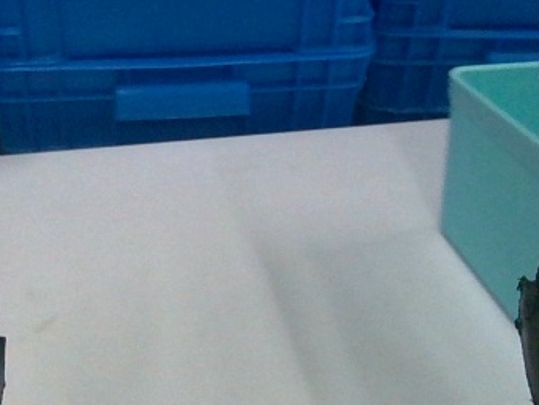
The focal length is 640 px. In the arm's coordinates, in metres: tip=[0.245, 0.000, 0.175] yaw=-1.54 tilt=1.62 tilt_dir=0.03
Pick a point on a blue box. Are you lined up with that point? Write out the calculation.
Blue box: at (512, 160)
Spot straight below the gripper: below the image
Gap right in the image ≈ 0.134 m
Gap up in the image ≈ 0.182 m
Image right, in the arm's axes = (cos(yaw), sin(yaw)) = (cos(-1.54), sin(-1.54)) = (0.031, -1.000)
Image up, in the arm's axes = (-sin(yaw), cos(yaw)) = (1.000, 0.031)
Move = gap right × image right + gap up × image up = 0.134 × (0.031, -1.000) + 0.182 × (1.000, 0.031) = (0.186, -0.128) m
Target = tip + move = (0.245, 0.000) + (0.186, -0.128) = (0.431, -0.128) m
Length of the move = √(0.186² + (-0.128)²) = 0.226 m
Lined up (within 0.02 m)? 0.226 ≥ 0.02, so no
